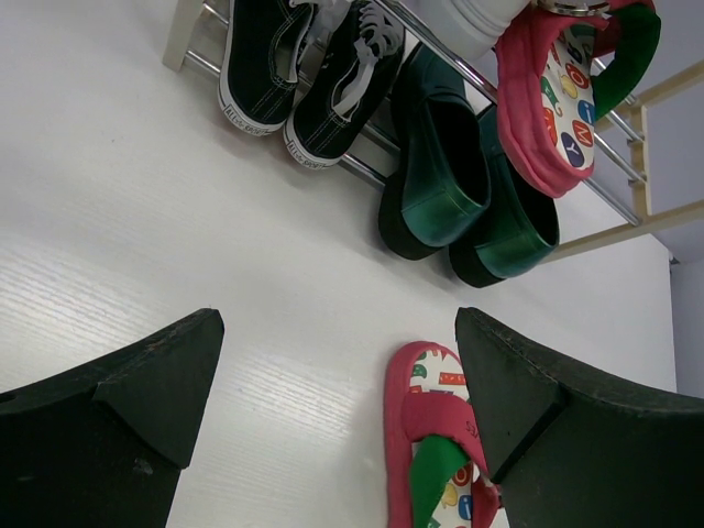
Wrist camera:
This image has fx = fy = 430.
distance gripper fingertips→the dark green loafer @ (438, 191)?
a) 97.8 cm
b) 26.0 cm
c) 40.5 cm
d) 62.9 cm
b) 26.0 cm
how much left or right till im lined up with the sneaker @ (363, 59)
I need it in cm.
1.5 cm right
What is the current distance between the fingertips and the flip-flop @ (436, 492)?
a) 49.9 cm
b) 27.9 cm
b) 27.9 cm
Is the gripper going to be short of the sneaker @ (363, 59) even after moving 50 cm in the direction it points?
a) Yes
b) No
b) No
